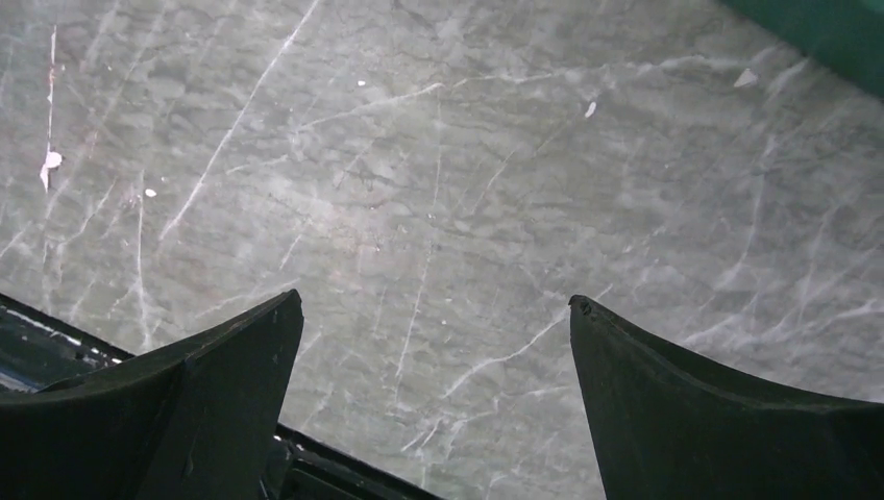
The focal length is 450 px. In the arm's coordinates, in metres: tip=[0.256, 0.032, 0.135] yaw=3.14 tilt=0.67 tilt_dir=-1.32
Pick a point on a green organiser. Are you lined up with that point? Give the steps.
Green organiser: at (833, 28)
Spot straight below the gripper: (484, 233)
Offset right in the picture ~ 0.144 m
Offset up in the picture ~ 0.096 m
Picture right, in the arm's axes = (cos(yaw), sin(yaw)) = (cos(3.14), sin(3.14)) = (-1.000, 0.002)
Picture up, in the arm's axes = (-sin(yaw), cos(yaw)) = (-0.002, -1.000)
Move = offset right * picture right + offset up * picture up = 0.144 * (-1.000, 0.002) + 0.096 * (-0.002, -1.000) = (-0.144, -0.096) m
Goal = tip + move = (0.256, 0.032) + (-0.144, -0.096) = (0.112, -0.064) m
Length of the move = sqrt((-0.144)**2 + (-0.096)**2) = 0.173 m
Lined up (within 0.02 m)? 0.173 >= 0.02, so no
